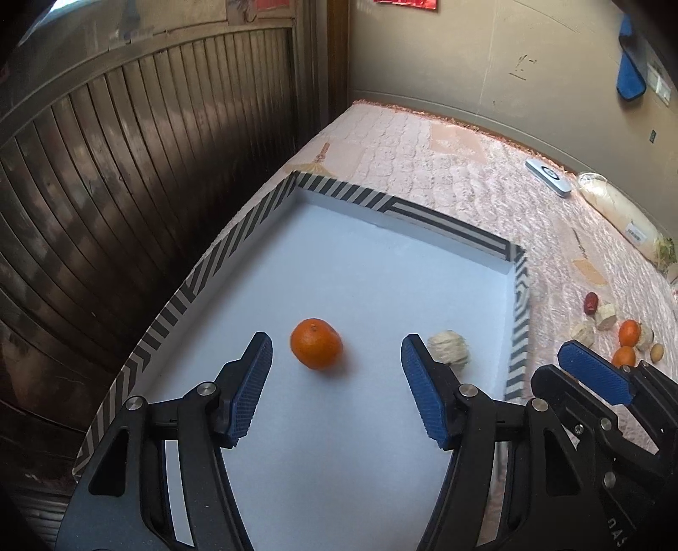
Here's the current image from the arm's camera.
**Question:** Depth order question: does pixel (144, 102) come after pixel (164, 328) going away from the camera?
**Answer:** yes

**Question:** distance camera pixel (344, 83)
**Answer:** Roughly 58.3 cm.

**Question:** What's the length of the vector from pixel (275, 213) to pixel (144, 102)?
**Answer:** About 21.0 cm, straight-line.

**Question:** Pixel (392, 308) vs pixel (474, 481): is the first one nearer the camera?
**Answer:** no

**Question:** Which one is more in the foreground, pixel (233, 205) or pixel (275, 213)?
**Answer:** Pixel (275, 213) is nearer the lens.

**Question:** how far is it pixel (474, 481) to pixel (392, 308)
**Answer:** About 15.0 cm apart.

